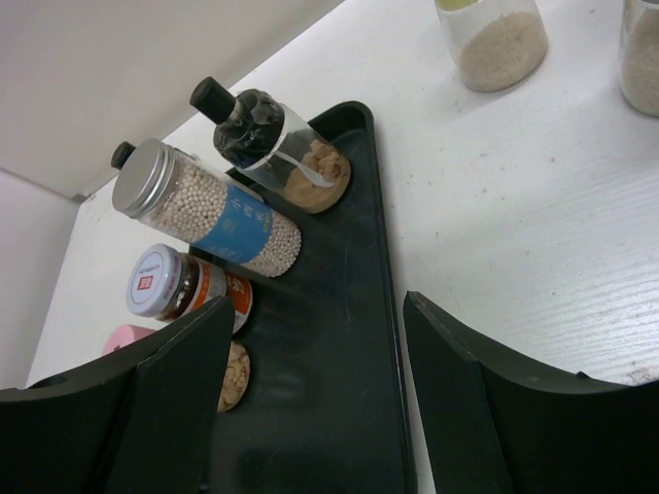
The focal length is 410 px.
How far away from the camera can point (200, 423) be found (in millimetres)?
110

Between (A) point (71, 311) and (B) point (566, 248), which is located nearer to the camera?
(B) point (566, 248)

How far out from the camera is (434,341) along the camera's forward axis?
10.6 cm

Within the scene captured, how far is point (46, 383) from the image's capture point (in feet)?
0.240

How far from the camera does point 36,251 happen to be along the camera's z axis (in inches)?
31.20

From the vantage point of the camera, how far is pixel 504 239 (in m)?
0.261

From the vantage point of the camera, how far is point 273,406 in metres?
0.326

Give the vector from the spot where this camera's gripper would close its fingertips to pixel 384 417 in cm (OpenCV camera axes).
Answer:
(4.0, 9.0, 11.6)

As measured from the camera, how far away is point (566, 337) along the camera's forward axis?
0.220m

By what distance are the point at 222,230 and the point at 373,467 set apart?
0.197 metres

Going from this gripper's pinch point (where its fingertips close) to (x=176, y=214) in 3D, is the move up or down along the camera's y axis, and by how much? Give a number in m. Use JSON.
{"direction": "up", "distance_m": 0.045}

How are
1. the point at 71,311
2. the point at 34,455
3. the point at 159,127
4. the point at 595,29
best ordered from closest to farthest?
1. the point at 34,455
2. the point at 595,29
3. the point at 71,311
4. the point at 159,127

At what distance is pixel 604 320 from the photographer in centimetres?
21.2

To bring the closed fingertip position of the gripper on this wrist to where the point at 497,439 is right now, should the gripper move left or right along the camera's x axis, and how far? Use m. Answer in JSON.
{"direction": "right", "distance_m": 0.032}

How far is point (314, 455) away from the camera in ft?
0.943

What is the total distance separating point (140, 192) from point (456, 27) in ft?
0.776

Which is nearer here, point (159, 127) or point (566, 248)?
point (566, 248)

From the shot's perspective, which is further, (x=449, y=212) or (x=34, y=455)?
(x=449, y=212)

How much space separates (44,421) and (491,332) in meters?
0.237

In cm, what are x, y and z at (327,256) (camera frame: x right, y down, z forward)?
(-0.3, 0.5, 34.8)

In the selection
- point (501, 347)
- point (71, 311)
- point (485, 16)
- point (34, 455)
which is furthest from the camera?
point (71, 311)

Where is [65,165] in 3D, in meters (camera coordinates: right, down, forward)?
(-0.511, -0.164, 0.770)

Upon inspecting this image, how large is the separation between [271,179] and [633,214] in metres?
0.243

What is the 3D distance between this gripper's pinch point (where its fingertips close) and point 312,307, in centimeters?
19.1

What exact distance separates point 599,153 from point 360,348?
0.653ft

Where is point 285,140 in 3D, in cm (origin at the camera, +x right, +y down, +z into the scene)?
(-3.4, -8.3, 30.4)

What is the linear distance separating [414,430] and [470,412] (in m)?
0.191
